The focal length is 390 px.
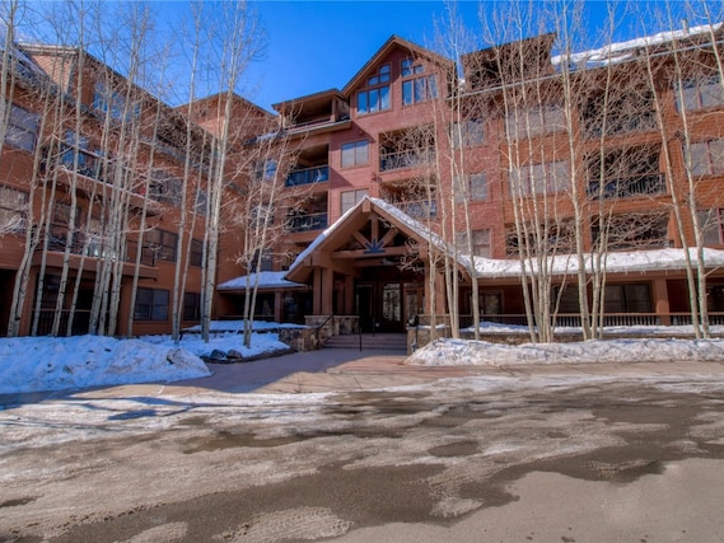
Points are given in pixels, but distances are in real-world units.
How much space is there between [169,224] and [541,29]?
18.3 m

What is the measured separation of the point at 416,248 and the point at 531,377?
305 inches

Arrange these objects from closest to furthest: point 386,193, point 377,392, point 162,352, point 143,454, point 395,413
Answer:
point 143,454 → point 395,413 → point 377,392 → point 162,352 → point 386,193

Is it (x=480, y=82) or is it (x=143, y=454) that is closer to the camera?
(x=143, y=454)

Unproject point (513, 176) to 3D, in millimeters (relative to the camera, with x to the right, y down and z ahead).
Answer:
(5450, -3433, 14049)

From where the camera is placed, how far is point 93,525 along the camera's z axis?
8.57 feet

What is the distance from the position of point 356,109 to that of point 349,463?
23.2m

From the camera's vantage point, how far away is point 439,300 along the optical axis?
15328 millimetres

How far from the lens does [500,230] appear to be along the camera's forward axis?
1907cm

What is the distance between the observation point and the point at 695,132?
54.9 ft

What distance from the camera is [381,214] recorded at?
16.0 meters

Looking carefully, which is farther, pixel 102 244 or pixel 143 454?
pixel 102 244

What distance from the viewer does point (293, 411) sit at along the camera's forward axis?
5.79 m

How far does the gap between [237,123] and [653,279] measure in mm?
18860

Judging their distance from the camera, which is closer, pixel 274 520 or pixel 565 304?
pixel 274 520

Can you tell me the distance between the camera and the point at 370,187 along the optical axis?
883 inches

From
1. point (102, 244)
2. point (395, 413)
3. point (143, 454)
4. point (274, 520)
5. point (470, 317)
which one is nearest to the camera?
point (274, 520)

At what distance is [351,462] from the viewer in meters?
3.59

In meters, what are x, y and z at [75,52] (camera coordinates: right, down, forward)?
(-9.00, -6.88, 12.36)

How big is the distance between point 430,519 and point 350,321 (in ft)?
53.9

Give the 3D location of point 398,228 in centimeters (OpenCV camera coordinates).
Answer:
(147, -172, 1551)

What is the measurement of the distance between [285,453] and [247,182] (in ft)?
52.1

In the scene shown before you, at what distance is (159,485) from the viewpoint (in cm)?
324
